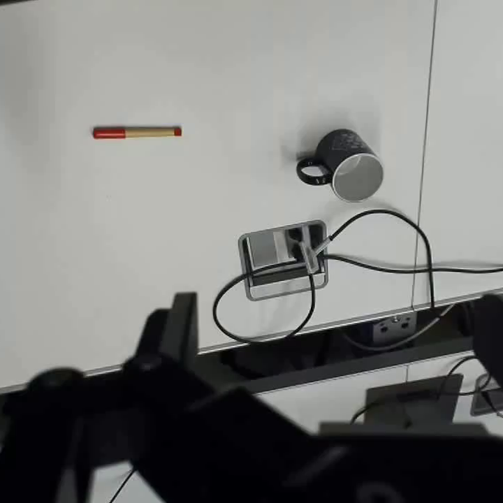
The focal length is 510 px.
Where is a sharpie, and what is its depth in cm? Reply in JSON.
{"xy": [150, 131], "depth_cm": 78.2}
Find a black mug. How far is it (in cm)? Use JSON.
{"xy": [339, 155], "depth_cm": 76.8}
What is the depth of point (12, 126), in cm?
75.7
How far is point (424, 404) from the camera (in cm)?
116.8
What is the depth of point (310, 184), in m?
0.813
